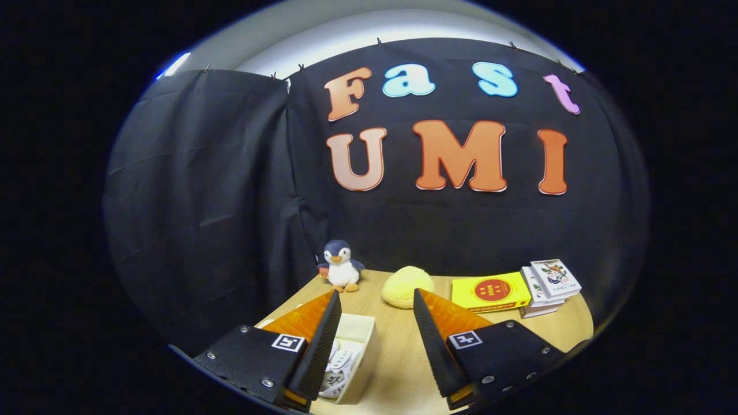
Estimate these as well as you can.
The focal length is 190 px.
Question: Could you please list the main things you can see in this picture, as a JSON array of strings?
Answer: ["gripper jaws", "toy penguin", "yellow plush object", "yellow box or book", "stack of books or boxes", "pale open box", "wooden table", "black curtain", "colourful letters"]

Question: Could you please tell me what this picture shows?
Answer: A fisheye view shows a two-jawed gripper over a wooden table holding a few objects, with a dark curtain and large colourful letters behind it.

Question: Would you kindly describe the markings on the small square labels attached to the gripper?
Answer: Each label has a black-and-white blocky pattern, like a square fiducial tag.

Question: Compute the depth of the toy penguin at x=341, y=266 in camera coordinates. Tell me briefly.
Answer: 659 millimetres.

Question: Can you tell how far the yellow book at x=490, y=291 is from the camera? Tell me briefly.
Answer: 481 millimetres from the camera.

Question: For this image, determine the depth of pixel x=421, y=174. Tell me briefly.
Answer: It's roughly 723 millimetres from the lens.

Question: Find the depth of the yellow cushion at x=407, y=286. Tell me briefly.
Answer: Around 534 millimetres.

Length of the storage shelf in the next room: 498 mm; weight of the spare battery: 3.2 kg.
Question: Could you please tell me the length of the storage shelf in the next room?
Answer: It is 498 mm.

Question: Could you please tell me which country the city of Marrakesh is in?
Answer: Marrakesh is in Morocco.

